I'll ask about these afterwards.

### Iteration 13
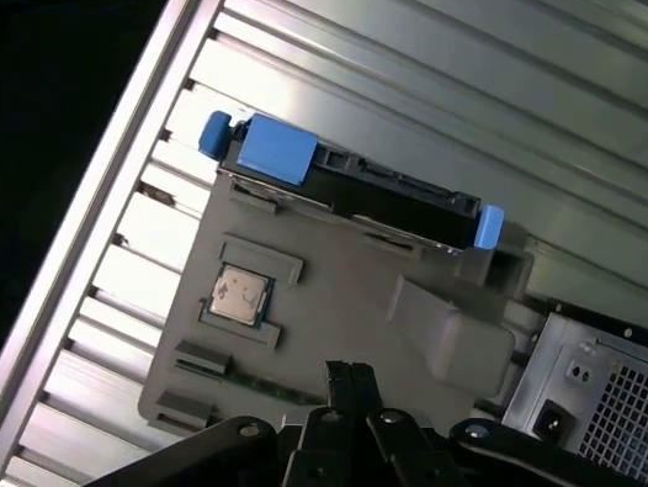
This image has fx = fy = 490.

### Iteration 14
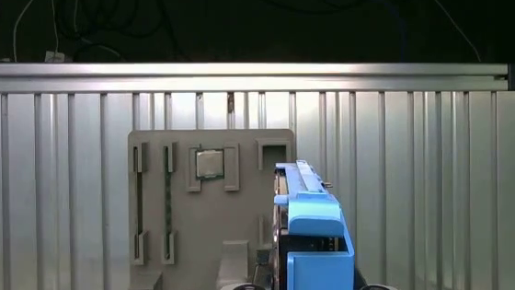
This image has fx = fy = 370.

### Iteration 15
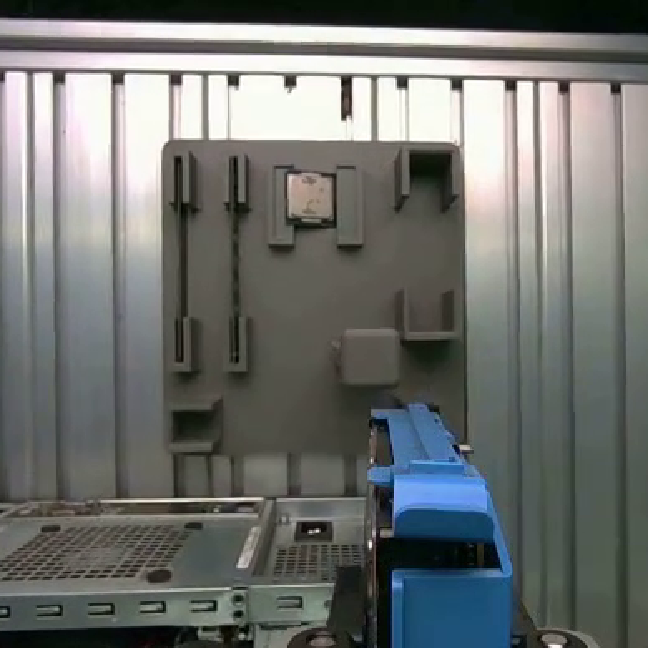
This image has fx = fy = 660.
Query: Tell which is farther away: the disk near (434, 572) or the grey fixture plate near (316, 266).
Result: The grey fixture plate.
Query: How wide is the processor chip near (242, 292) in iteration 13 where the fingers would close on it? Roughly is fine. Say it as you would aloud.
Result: Three centimetres.
